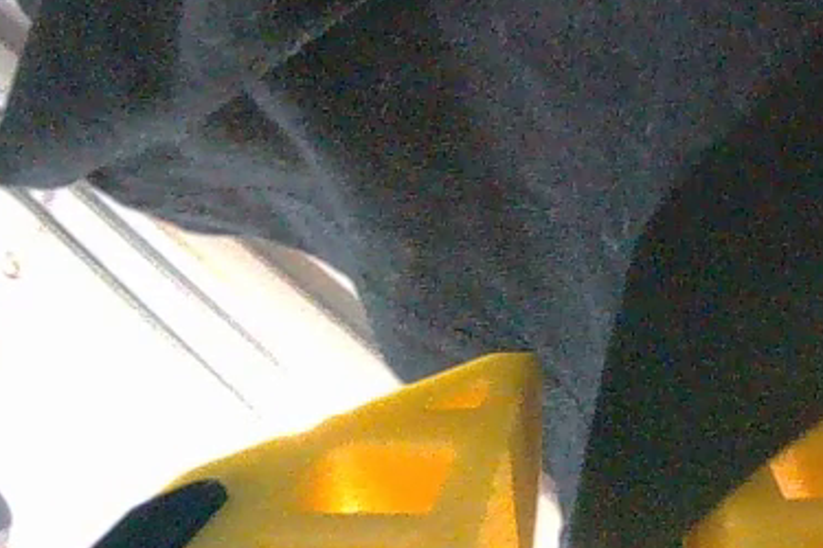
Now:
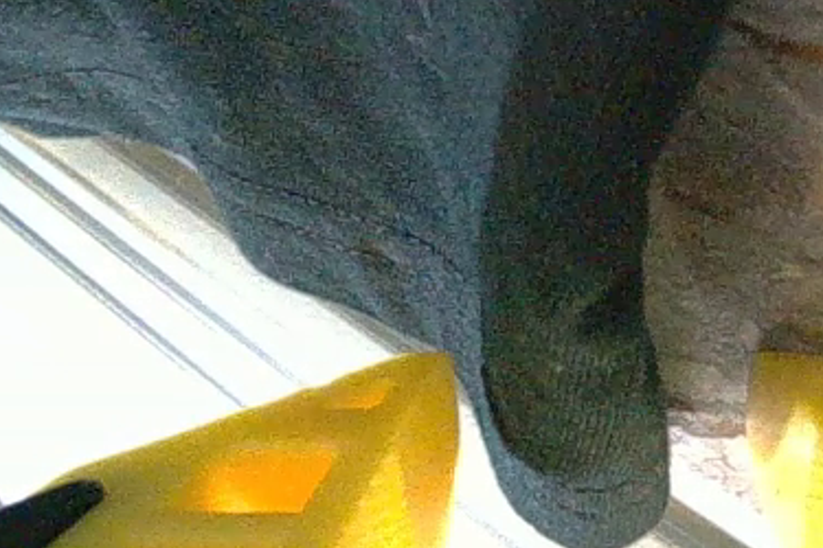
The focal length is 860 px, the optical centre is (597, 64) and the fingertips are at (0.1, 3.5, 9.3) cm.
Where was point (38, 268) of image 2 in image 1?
[106, 302]
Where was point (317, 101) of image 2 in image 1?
[498, 263]
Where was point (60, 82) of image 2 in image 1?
[230, 196]
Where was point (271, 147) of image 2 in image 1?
[448, 293]
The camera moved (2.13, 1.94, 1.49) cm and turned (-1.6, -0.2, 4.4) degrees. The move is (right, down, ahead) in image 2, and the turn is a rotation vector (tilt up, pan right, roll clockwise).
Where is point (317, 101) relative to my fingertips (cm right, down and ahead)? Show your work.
In image 1: (498, 263)
Lens distortion: small
Without the rotation = (498, 263) rotated by (1.6, 0.2, -4.4) degrees = (516, 245)
Shift in x = 516 - 317 = 199 px
Pixels from centre = 516 - 597 = -81 px
Depth = (focal length * move right - pixels from centre * move ahead) / shift = (860 * 2.13 - (-81) * 1.49) / 199 = (1831.8 - (-120.69)) / 199 = 1952.49 / 199 = 9.8 cm
Right of the camera = (x - centre x) * depth / focal length = (317 - 597) * 9.8 / 860 = -3.2 cm
Down from the camera = (y - centre y) * depth / focal length = (101 - 64) * 9.8 / 860 = 0.4 cm
From the fingertips = (right, down, depth) - fingertips = (-3.2, 0.4, 9.8) - (0.1, 3.5, 9.3) = (-3.3, -3.1, 0.5) cm
Between the fingers? no
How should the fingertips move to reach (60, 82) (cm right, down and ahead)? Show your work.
In image 1: (230, 196)
Lens distortion: small
Without the rotation = (230, 196) rotated by (1.6, 0.2, -4.4) degrees = (245, 199)
Shift in x = 245 - 60 = 185 px
Pixels from centre = 245 - 597 = -352 px
Depth = (focal length * move right - pixels from centre * move ahead) / shift = (860 * 2.13 - (-352) * 1.49) / 185 = (1831.8 - (-524.48)) / 185 = 2356.28 / 185 = 12.7 cm
Right of the camera = (x - centre x) * depth / focal length = (60 - 597) * 12.7 / 860 = -7.9 cm
Down from the camera = (y - centre y) * depth / focal length = (82 - 64) * 12.7 / 860 = 0.3 cm
From the fingertips = (right, down, depth) - fingertips = (-7.9, 0.3, 12.7) - (0.1, 3.5, 9.3) = (-8.0, -3.2, 3.4) cm
Between the fingers? no
